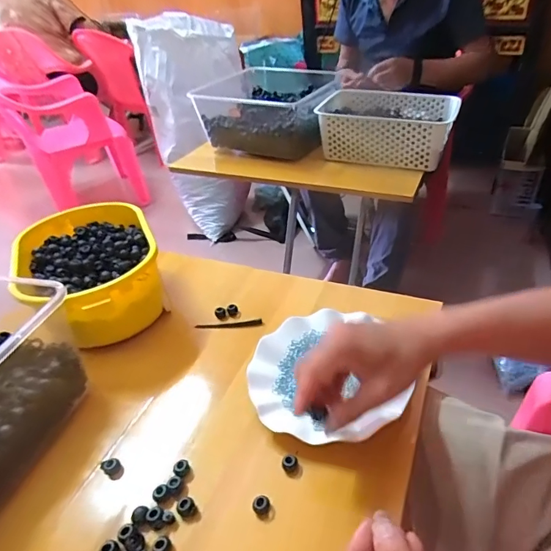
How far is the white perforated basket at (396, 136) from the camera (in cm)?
99.7
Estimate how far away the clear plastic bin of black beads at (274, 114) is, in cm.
109.9
